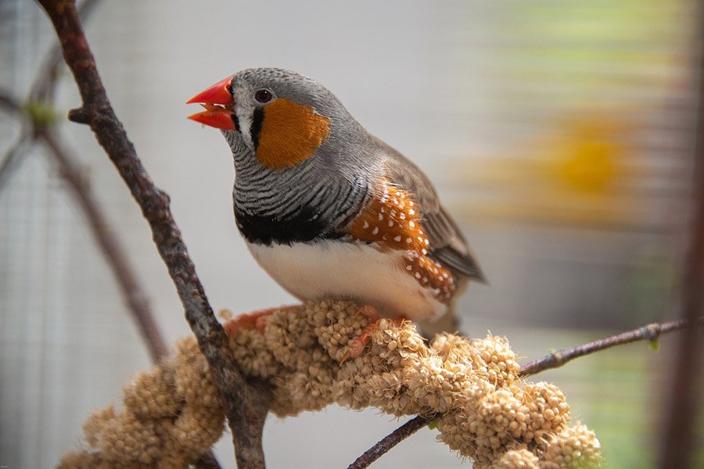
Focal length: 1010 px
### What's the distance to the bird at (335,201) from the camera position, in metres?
It's roughly 0.251 metres from the lens.

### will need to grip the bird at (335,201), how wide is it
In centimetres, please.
My estimate is 4.4 centimetres.

